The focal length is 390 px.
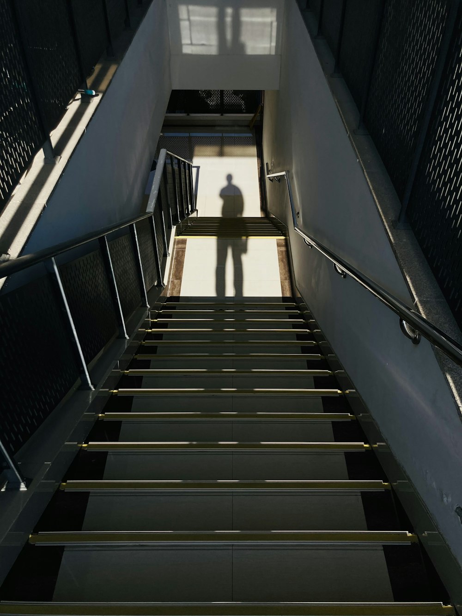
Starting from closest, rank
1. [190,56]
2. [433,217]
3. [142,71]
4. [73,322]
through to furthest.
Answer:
1. [433,217]
2. [73,322]
3. [142,71]
4. [190,56]

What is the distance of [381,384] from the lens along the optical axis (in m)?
2.15

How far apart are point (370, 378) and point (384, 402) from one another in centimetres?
24

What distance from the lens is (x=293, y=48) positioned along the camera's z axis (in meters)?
5.97

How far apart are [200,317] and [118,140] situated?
6.60 ft

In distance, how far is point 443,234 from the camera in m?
1.69

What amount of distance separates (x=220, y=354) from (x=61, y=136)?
1942 millimetres

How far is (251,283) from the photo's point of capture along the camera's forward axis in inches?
203

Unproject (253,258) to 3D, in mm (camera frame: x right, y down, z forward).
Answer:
(332, -725, 5676)

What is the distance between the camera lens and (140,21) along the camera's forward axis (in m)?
5.03

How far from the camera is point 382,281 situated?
85.3 inches

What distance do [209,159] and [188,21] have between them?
480 cm

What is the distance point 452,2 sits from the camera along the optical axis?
5.01ft

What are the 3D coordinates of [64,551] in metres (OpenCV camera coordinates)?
(-0.65, 0.95, 1.53)

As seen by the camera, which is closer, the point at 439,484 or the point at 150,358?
the point at 439,484

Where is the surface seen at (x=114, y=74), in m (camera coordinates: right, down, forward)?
(-1.13, -2.27, 3.80)

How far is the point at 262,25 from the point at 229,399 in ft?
24.6

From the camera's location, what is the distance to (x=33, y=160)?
2.43 m

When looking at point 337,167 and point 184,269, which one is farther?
point 184,269

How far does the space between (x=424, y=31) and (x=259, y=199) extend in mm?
8914

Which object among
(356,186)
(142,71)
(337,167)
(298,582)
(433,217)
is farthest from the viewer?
(142,71)

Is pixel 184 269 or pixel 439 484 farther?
pixel 184 269

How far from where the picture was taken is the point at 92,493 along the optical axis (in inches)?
69.7
